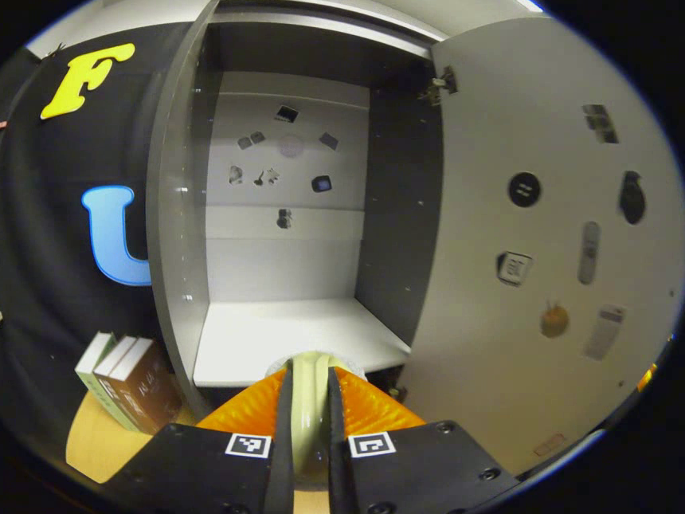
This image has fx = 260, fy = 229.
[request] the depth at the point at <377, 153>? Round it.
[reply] 51 cm
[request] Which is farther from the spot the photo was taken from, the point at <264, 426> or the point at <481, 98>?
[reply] the point at <481, 98>
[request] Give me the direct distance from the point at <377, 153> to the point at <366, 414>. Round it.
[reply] 54 cm
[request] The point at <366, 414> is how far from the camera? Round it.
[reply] 9 cm
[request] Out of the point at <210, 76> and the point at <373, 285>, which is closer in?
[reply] the point at <210, 76>
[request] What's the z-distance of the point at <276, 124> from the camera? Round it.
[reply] 48 cm
